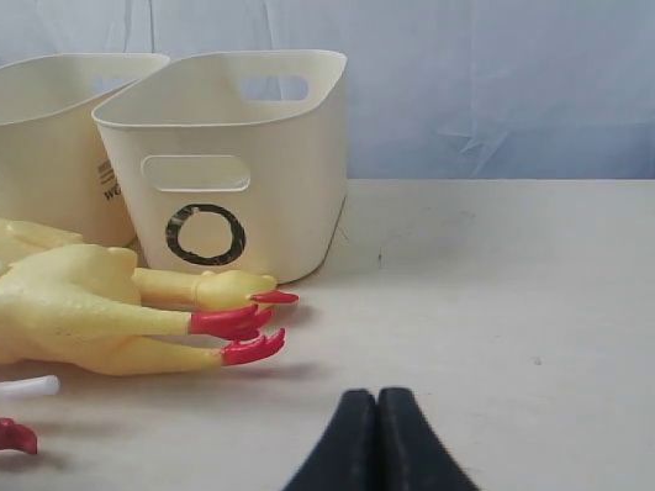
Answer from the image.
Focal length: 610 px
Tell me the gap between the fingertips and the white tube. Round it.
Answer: 34 centimeters
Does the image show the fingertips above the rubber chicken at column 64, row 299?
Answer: no
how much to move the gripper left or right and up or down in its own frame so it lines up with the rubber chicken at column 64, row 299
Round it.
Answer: left 19 centimeters, then down 8 centimeters
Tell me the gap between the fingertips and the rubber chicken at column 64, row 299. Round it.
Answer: 32 centimeters
